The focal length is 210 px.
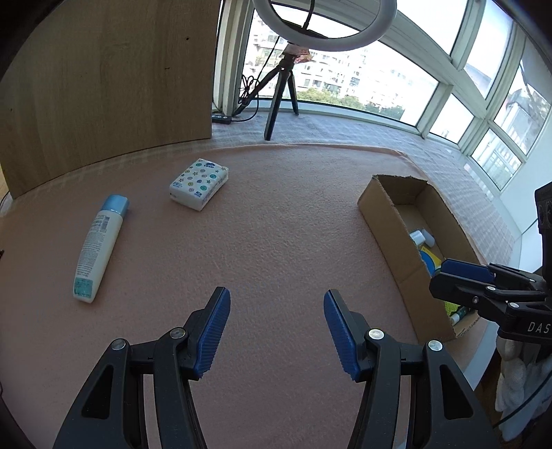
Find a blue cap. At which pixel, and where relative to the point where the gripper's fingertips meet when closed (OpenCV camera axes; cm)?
(116, 204), offset (-20.6, -7.4, 8.3)

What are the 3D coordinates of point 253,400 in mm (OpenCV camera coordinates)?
(-22, 154, 153)

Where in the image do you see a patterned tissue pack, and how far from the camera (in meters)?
[199, 183], 0.256 meters

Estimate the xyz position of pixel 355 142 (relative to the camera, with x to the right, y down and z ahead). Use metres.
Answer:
(0.207, -0.244, 0.494)

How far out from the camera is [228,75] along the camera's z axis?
1.170 feet

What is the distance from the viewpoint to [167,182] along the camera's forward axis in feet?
0.936

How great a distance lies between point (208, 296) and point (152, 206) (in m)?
0.153

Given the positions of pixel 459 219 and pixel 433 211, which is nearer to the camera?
pixel 433 211

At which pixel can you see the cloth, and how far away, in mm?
(276, 225), 277 mm

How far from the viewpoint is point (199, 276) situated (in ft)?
0.710

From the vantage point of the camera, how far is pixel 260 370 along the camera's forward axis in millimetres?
173

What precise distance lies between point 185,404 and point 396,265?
0.285m

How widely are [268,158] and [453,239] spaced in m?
0.375

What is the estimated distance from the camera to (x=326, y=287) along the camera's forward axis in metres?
0.238

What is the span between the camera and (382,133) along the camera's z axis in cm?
60.7

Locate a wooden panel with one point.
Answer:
(104, 86)

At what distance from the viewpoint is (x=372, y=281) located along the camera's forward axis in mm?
254

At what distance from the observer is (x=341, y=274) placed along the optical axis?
0.826 feet

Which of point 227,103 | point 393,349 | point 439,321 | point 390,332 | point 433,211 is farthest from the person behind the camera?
point 227,103

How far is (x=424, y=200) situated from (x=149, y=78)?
558mm
